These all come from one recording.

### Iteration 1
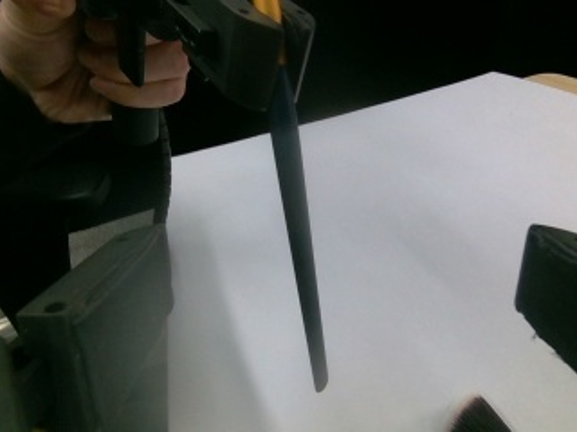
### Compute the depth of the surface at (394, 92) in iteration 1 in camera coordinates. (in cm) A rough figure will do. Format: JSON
{"value_cm": 94}


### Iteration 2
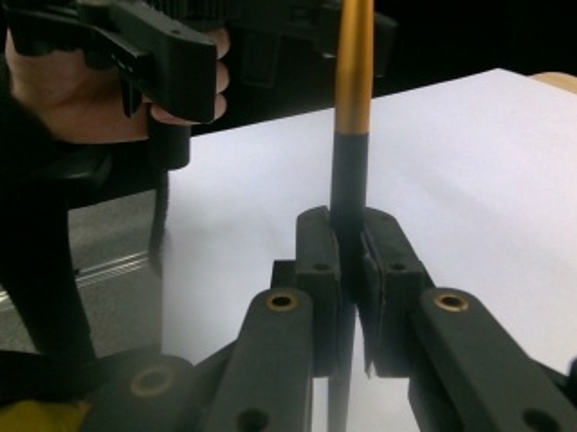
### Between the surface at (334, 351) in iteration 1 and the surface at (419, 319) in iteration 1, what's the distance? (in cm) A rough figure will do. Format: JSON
{"value_cm": 6}

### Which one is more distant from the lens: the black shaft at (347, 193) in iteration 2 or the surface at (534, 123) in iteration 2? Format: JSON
{"value": "surface at (534, 123) in iteration 2"}

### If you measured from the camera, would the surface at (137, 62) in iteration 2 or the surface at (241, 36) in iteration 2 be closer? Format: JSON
{"value": "surface at (137, 62) in iteration 2"}

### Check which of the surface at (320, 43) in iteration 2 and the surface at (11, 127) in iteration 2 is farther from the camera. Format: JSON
{"value": "surface at (11, 127) in iteration 2"}

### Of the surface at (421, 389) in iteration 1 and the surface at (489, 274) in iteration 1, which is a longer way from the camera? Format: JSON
{"value": "surface at (489, 274) in iteration 1"}

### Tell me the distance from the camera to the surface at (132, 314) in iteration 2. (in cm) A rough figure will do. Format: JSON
{"value_cm": 124}

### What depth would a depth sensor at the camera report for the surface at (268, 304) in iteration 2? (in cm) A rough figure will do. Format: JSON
{"value_cm": 7}

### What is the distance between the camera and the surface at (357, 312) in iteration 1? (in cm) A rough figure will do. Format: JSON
{"value_cm": 26}

